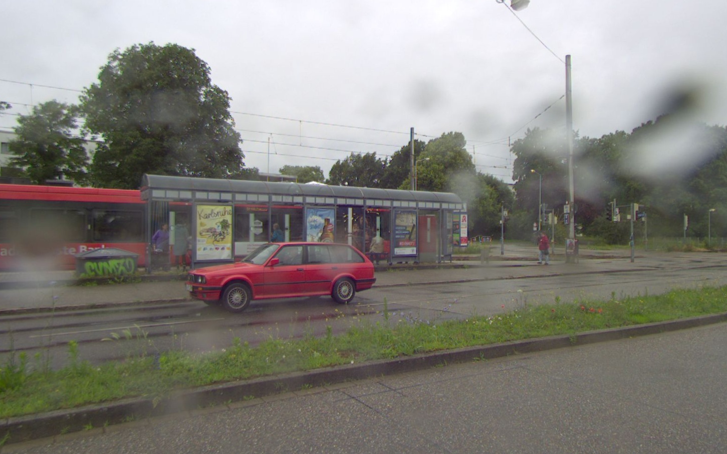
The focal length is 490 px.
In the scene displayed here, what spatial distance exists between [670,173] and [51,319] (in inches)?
2797

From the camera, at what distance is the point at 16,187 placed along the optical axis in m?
17.7

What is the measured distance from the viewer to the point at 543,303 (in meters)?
8.23

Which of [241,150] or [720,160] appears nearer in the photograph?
[241,150]

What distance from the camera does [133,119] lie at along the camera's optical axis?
45506 mm

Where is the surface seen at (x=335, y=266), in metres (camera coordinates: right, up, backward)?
(-0.67, -0.87, -11.30)

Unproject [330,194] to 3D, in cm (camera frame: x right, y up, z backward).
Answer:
(-125, 117, -1848)

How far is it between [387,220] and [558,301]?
11994mm

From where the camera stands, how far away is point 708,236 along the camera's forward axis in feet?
180

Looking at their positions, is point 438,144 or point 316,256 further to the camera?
point 438,144

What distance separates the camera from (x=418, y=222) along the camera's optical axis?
2093 cm

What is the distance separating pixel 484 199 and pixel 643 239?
72.0 feet

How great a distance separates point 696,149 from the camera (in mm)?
63966

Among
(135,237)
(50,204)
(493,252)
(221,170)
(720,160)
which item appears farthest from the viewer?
(720,160)

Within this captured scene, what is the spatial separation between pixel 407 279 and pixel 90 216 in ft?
41.3

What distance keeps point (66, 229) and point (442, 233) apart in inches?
594

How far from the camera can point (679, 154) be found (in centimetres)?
6366

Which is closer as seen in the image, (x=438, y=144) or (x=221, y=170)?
(x=221, y=170)

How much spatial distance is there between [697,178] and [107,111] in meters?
69.2

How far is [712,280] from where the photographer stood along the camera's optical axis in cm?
1171

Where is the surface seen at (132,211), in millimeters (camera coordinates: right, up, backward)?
(-10371, 683, -21922)

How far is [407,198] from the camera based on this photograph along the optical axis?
66.9 ft

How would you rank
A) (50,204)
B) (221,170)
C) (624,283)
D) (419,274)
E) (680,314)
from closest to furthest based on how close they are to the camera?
(680,314), (624,283), (419,274), (50,204), (221,170)
